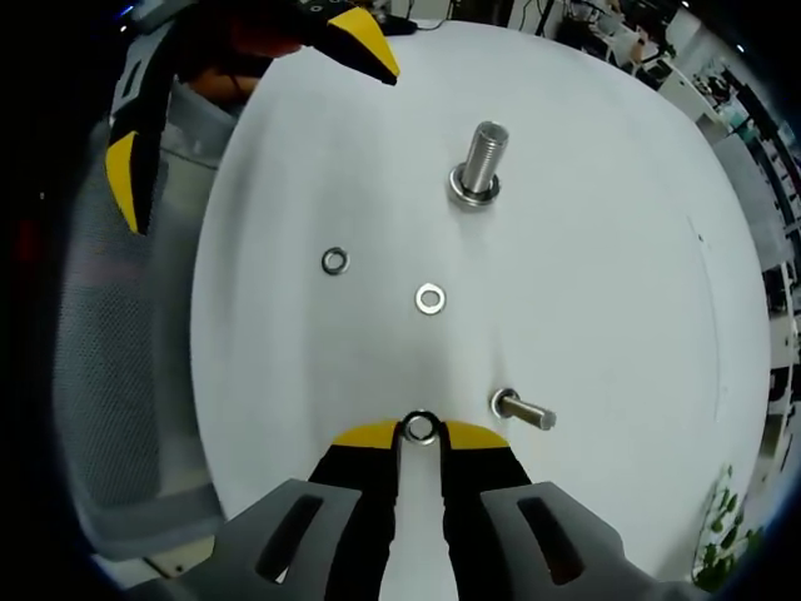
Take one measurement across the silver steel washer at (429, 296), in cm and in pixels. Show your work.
Real size ≈ 2.0 cm
Edge pixels: (429, 283), (429, 314)
Size in the image = 314 - 283 = 31 px
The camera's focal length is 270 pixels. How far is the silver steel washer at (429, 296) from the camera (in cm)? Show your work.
Depth = focal length · real size / size in the image = 270 · 2.0 / 31 = 17.4 cm
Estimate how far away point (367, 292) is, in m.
0.166
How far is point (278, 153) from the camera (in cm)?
19.1
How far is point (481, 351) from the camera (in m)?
0.160
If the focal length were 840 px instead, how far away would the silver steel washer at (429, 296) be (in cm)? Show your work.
Depth = focal length · real size / size in the image = 840 · 2.0 / 31 = 54.2 cm
